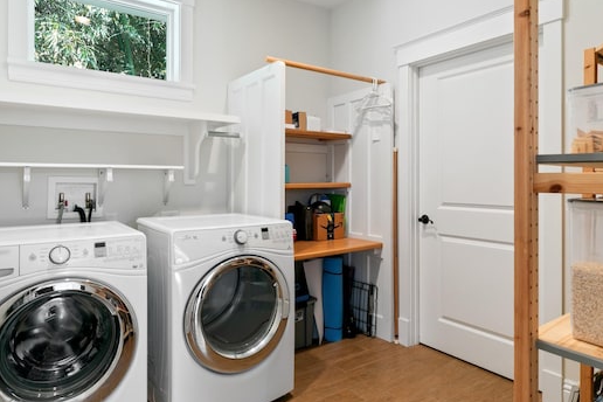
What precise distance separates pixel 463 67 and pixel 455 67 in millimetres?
62

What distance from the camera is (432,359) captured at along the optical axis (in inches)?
104

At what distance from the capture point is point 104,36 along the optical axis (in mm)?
2611

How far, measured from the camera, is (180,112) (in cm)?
245

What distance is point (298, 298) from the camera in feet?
9.28

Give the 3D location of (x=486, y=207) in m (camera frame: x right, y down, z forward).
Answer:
(1.14, 0.04, 2.44)

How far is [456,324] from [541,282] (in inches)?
28.2

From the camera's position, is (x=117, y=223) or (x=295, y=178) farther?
(x=295, y=178)

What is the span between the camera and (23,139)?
7.51 ft

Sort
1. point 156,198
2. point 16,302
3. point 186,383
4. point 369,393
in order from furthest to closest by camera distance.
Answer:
point 156,198 → point 369,393 → point 186,383 → point 16,302

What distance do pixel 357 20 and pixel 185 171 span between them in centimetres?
183

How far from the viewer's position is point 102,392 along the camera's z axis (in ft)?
5.69

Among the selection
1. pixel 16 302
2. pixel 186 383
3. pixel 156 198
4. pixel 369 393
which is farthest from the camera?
pixel 156 198

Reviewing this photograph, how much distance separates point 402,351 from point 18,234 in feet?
7.67

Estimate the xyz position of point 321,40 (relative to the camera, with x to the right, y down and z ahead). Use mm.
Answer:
(181, -1396, 3440)

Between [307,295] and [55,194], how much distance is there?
1.71 meters

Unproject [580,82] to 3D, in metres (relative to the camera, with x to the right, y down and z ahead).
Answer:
(1.37, -0.58, 1.91)

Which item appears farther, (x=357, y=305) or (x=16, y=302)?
(x=357, y=305)

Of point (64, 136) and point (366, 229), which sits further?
point (366, 229)

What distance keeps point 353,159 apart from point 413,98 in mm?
654

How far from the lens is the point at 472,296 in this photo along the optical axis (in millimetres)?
2533

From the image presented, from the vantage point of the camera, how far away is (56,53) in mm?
2442

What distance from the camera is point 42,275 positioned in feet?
5.26
